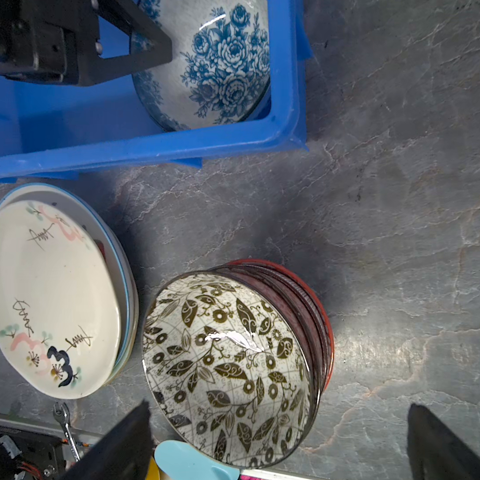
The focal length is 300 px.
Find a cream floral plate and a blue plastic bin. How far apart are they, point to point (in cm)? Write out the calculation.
Cream floral plate: pixel (222, 357), depth ≈ 22.7 cm
Blue plastic bin: pixel (1, 128), depth ≈ 32.7 cm
Gap in the image plane ≈ 33.1 cm
Depth gap = 32.7 - 22.7 = 10.0 cm
Total distance = √(gap in the image plane² + depth gap²) = √(33.1² + 10.0²) = 34.6 cm
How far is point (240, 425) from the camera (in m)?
0.204
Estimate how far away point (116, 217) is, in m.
0.320
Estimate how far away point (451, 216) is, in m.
0.222
